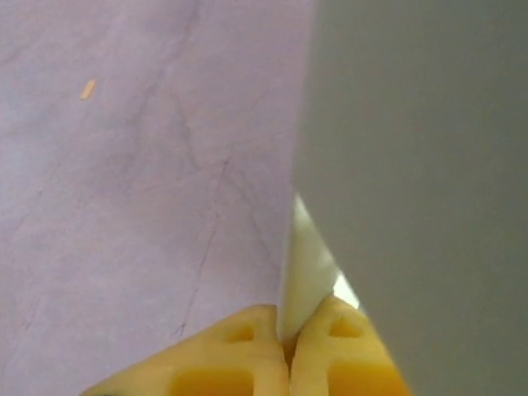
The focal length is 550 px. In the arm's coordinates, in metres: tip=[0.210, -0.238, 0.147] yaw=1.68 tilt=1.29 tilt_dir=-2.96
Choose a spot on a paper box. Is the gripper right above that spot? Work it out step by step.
Paper box: pixel (527, 118)
Spot straight below the gripper: (289, 339)
Offset right in the image: about 0.033 m
Offset up in the image: about -0.010 m, ignoring height (the point only appears above the landing spot because of the viewpoint)
Image right, in the arm's axes = (cos(yaw), sin(yaw)) = (cos(1.68), sin(1.68)) = (-0.109, 0.994)
Image up, in the arm's axes = (-sin(yaw), cos(yaw)) = (-0.994, -0.109)
Move = offset right * image right + offset up * image up = 0.033 * (-0.109, 0.994) + (-0.010) * (-0.994, -0.109) = (0.006, 0.034) m
Goal = tip + move = (0.210, -0.238) + (0.006, 0.034) = (0.216, -0.204) m
Length of the move = sqrt(0.006^2 + 0.034^2) = 0.035 m
Lined up (within 0.02 m)? 0.035 >= 0.02, so no
